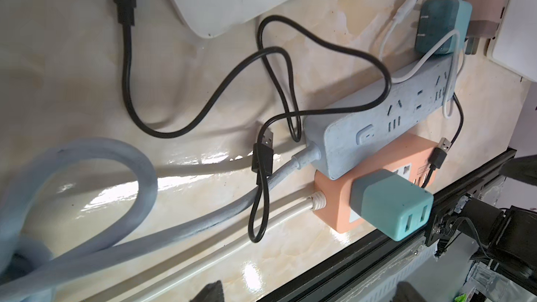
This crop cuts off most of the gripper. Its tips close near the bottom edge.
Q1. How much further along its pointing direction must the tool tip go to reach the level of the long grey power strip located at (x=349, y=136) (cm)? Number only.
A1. 10.0

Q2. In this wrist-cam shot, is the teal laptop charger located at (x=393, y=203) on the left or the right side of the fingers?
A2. right

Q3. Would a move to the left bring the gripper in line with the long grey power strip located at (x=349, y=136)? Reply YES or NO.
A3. NO.

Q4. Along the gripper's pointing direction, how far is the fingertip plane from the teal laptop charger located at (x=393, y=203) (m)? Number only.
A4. 0.075

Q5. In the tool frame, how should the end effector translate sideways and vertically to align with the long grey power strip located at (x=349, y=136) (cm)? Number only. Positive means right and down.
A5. (3.3, -2.4)

